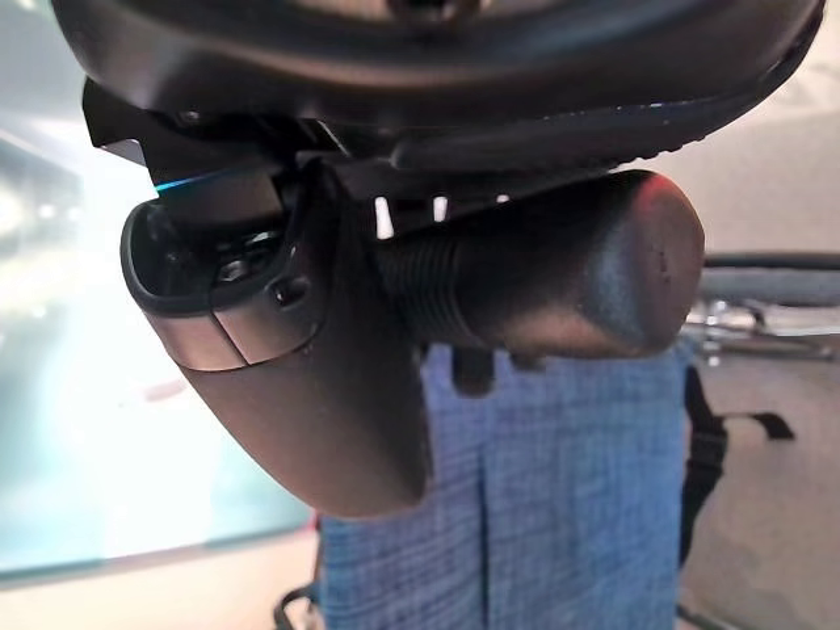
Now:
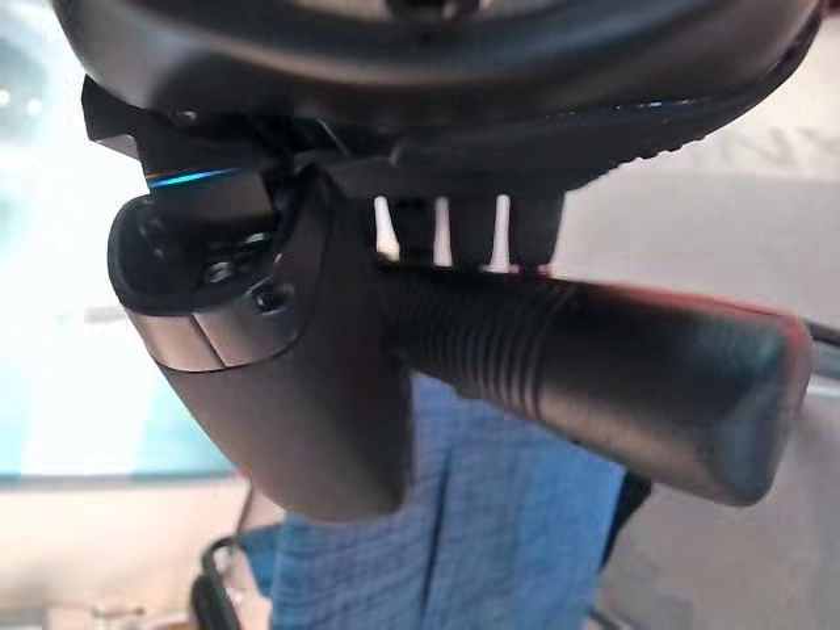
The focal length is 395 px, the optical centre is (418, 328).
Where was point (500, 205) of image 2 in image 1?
hidden
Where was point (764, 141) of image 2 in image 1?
hidden
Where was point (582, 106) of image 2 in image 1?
on the gripper
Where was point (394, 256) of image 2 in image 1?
hidden
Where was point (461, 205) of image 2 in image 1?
on the gripper
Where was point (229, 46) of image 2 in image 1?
on the gripper
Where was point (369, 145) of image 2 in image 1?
on the gripper
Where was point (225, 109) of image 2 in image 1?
on the gripper
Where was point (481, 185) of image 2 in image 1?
on the gripper
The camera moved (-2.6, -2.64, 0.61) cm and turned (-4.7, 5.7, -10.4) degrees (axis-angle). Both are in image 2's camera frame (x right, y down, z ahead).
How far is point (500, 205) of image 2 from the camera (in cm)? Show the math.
Same point in image 1: hidden, so can't triangulate
Estimated depth ≈ 10.2 cm
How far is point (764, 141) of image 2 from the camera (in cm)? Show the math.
Same point in image 1: hidden, so can't triangulate
Estimated depth ≈ 64.1 cm
